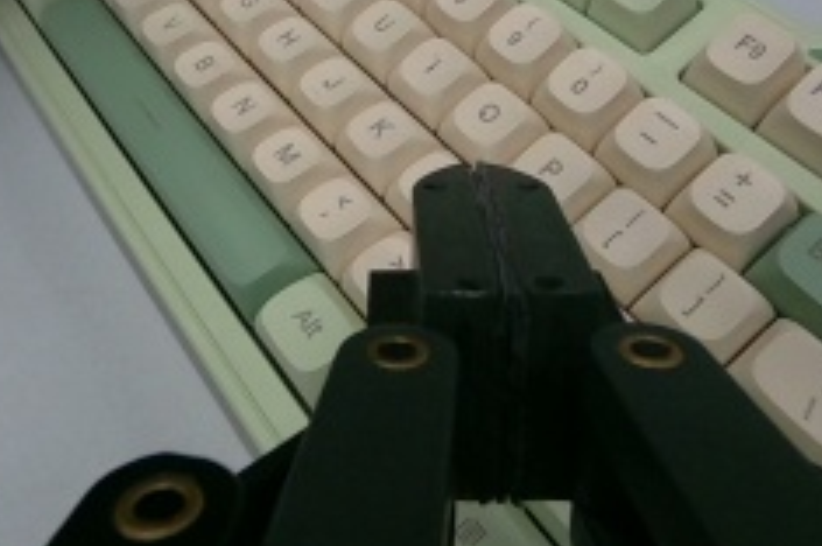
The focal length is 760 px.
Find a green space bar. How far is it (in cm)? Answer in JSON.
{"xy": [246, 246], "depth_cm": 15.6}
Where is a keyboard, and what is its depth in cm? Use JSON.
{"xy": [379, 26], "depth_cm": 18.1}
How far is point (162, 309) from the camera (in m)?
0.18
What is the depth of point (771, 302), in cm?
13.2
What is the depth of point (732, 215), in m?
0.14
